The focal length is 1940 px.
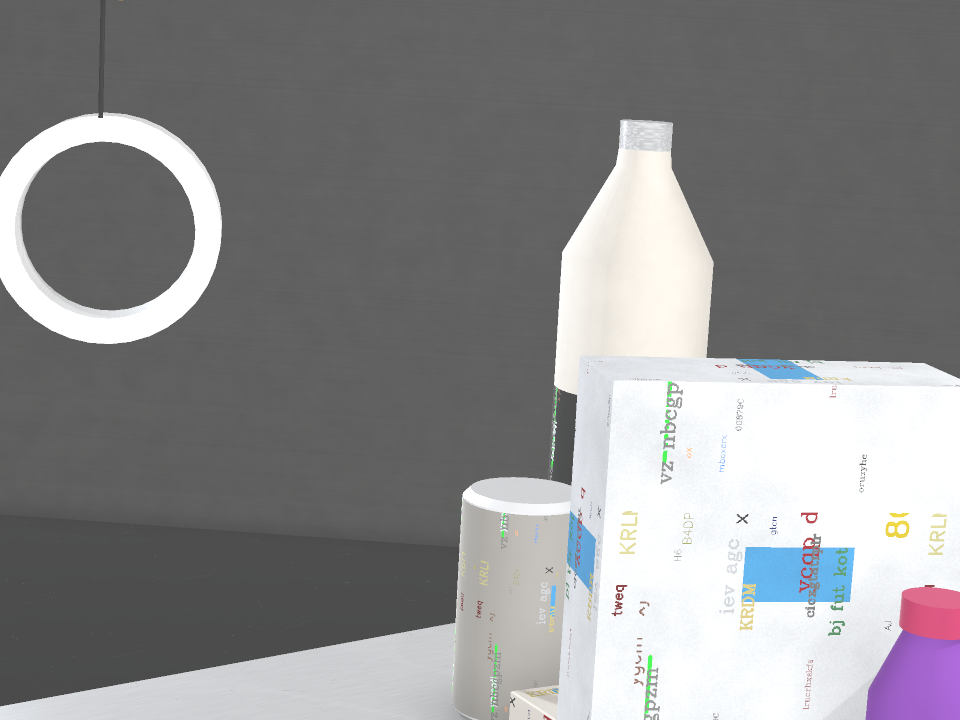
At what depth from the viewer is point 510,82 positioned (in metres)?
3.92

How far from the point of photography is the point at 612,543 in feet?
2.67

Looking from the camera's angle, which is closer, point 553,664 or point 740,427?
point 740,427

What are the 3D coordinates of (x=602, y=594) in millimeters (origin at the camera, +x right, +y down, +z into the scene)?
(52, 99, 818)

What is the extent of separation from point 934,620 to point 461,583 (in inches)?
11.93

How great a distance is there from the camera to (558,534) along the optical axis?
991 mm

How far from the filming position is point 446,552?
13.275 feet

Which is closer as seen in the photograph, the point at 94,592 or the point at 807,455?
the point at 807,455

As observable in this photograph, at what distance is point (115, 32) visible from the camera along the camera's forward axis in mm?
3963

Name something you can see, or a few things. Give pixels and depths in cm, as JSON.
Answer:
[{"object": "can", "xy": [509, 592], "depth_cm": 99.2}]

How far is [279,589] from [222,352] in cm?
58.7

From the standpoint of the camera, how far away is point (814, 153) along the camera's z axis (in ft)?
12.80

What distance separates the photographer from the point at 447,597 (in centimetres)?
373.0

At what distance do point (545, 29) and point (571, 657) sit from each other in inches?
123.60

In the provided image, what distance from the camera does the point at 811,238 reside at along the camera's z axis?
3.93 metres

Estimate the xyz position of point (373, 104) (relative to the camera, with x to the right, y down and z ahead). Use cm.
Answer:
(-21.7, -52.0, 395.0)

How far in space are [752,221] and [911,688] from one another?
3.20 m
